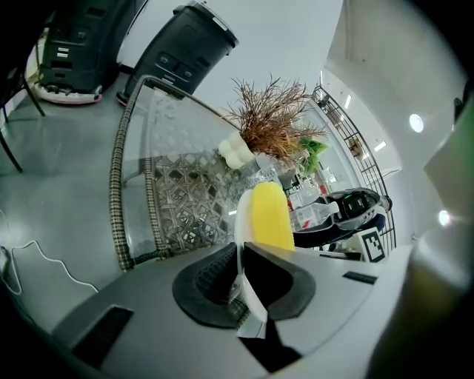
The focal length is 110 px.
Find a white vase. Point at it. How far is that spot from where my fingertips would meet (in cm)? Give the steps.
Where the fingertips would meet: pixel (246, 240), depth ≈ 11.0 cm
White vase: pixel (234, 149), depth ≈ 28.1 cm
Forward = object depth - fingertip depth = 28.1 - 11.0 = 17.1 cm
Right of the fingertips ≈ -1.9 cm
Down from the fingertips ≈ -15.6 cm
Straight-line distance = sqrt(forward^2 + right^2 + down^2) = sqrt(17.1^2 + (-1.9)^2 + (-15.6)^2) = 23.2 cm
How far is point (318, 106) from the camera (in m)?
3.49
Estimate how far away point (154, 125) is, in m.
0.18
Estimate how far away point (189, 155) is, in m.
0.23
